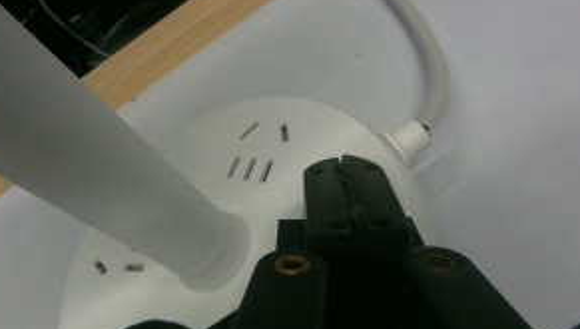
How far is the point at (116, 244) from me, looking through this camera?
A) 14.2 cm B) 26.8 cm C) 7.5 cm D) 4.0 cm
A) 14.2 cm
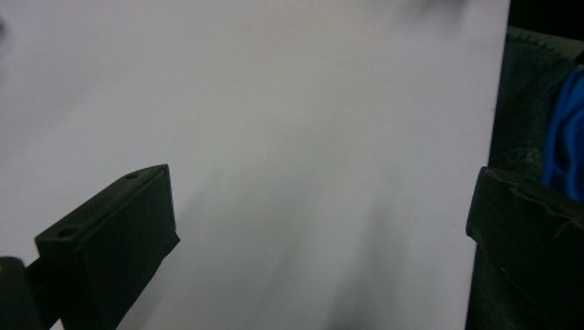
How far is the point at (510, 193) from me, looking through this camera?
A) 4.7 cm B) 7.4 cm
B) 7.4 cm
